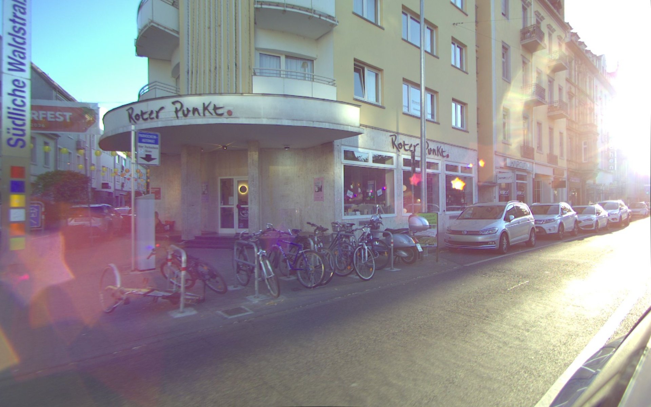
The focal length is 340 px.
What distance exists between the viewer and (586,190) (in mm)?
35366

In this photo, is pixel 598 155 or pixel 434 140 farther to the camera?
pixel 598 155

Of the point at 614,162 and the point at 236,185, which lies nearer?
the point at 236,185

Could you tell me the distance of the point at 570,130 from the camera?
31.5m

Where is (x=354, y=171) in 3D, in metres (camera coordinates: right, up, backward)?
(2.04, 1.66, -20.41)

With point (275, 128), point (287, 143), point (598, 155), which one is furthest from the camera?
point (598, 155)

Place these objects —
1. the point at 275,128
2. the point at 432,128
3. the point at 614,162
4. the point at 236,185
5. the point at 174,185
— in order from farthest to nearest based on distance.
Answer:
the point at 614,162 > the point at 432,128 > the point at 174,185 > the point at 236,185 > the point at 275,128

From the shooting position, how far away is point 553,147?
28.7 meters

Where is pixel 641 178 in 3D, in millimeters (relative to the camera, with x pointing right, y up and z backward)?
(60169, 3741, -63271)

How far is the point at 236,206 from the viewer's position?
13.4m

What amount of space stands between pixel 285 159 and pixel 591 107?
3915 centimetres

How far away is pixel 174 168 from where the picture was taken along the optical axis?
47.0 ft

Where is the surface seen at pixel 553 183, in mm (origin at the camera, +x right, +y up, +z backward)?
(19307, 1250, -27995)

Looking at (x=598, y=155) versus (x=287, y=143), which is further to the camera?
(x=598, y=155)

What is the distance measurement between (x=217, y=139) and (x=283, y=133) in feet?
8.03

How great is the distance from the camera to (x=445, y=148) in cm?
1681

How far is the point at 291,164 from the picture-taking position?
13214 mm

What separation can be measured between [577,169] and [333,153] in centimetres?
3182

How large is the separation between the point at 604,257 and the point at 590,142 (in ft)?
106

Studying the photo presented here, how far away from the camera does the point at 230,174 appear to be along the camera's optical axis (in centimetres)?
1341

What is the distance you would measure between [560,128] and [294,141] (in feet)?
92.4

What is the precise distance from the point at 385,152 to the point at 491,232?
5.02 m

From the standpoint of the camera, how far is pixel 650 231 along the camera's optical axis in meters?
16.8
